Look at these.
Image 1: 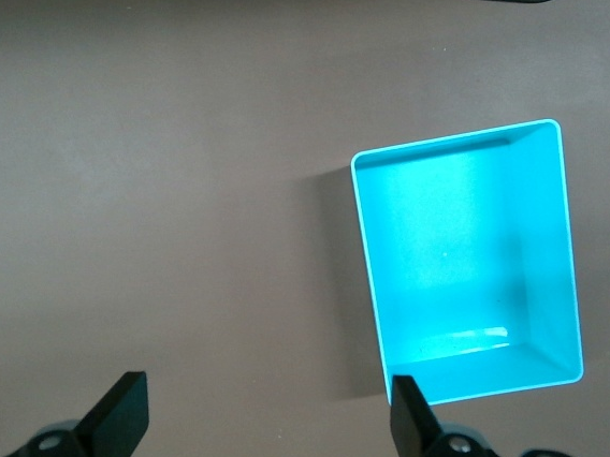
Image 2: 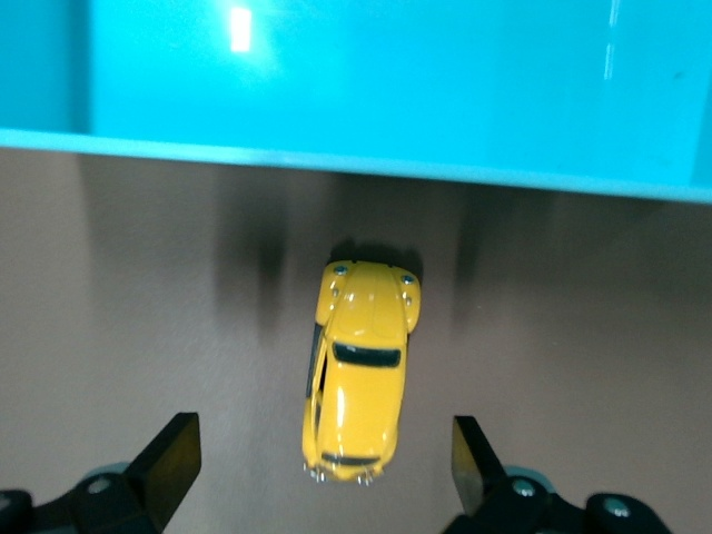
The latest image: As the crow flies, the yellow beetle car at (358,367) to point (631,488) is 172 millimeters.
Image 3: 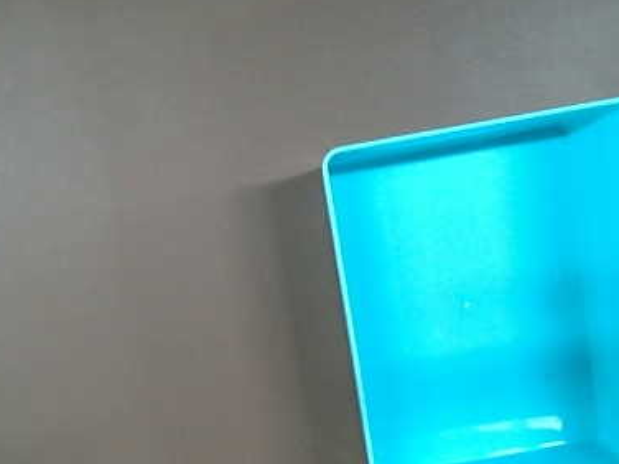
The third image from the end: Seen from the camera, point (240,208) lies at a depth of 578 millimeters.
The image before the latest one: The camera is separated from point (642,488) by 224 millimeters.
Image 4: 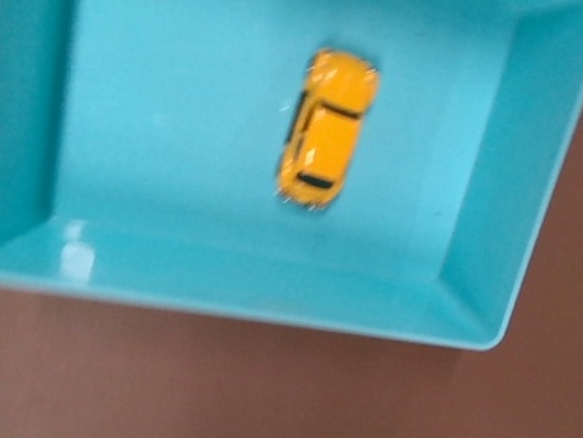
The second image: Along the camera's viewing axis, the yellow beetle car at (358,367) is 168 millimeters out.
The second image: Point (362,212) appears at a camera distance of 194 millimeters.
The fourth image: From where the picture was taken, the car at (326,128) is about 394 millimeters away.
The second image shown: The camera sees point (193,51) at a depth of 178 millimeters.
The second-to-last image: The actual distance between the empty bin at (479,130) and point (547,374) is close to 246 millimeters.
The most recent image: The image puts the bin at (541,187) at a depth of 367 millimeters.
